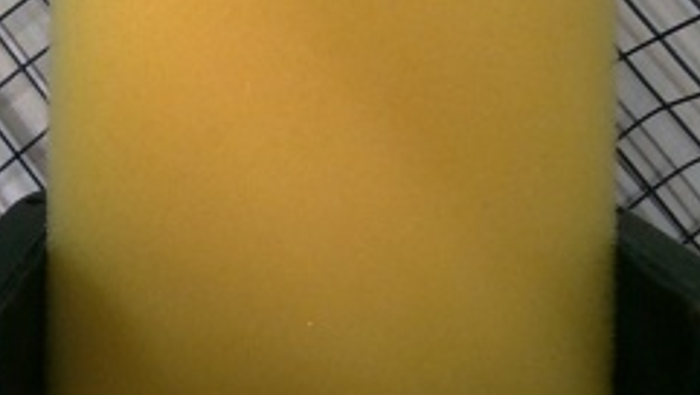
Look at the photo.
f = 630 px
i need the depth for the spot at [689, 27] 150 mm, roughly.
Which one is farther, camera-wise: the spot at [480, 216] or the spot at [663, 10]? The spot at [663, 10].
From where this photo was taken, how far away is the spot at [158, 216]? 69 mm or so.
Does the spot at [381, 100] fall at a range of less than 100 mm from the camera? yes
